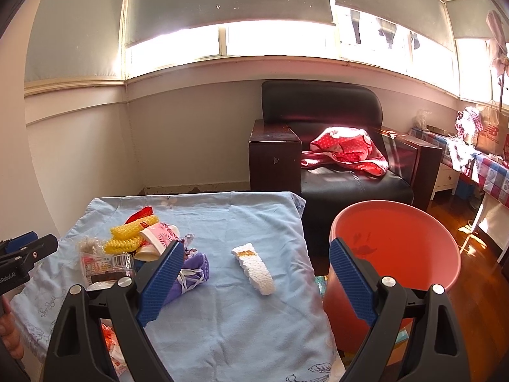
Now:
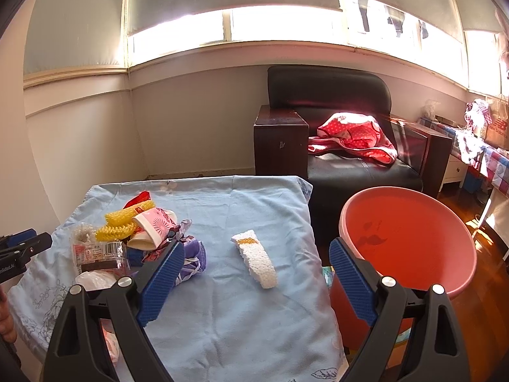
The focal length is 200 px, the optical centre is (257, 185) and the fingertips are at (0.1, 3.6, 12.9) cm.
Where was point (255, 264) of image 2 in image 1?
[254, 273]
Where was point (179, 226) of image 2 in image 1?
[183, 240]
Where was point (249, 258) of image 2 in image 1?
[249, 269]
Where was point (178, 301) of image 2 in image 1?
[184, 308]
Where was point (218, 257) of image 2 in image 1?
[219, 268]
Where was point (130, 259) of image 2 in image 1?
[137, 271]
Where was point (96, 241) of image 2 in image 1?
[104, 254]
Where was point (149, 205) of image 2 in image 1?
[153, 220]
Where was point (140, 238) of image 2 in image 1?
[146, 251]
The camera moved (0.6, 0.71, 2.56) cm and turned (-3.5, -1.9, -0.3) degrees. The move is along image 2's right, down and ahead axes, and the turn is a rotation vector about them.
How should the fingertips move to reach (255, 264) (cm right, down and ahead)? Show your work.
In image 1: (254, 273)
Lens distortion: small
With the camera's turn undone = (254, 273) rotated by (3.5, 1.9, 0.3) degrees = (260, 259)
Parallax in x = 260 - 255 = 5 px, too small to triangulate
Depth by eye ~ 20.8 cm
Right of the camera ~ -0.2 cm
Down from the camera ~ 8.6 cm
From the fingertips = (right, down, depth) - fingertips = (-0.2, 8.6, 20.8) - (0.1, 3.6, 12.9) = (-0.3, 5.0, 7.9) cm
Is that point where the fingertips would close? no
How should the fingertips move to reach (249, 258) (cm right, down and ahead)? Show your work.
In image 1: (249, 269)
Lens distortion: small
With the camera's turn undone = (249, 269) rotated by (3.5, 1.9, 0.3) degrees = (255, 255)
Parallax in x = 255 - 249 = 6 px, too small to triangulate
Depth by eye ~ 21.6 cm
Right of the camera ~ -0.8 cm
Down from the camera ~ 8.3 cm
From the fingertips = (right, down, depth) - fingertips = (-0.8, 8.3, 21.6) - (0.1, 3.6, 12.9) = (-0.9, 4.7, 8.7) cm
Is that point where the fingertips would close? no
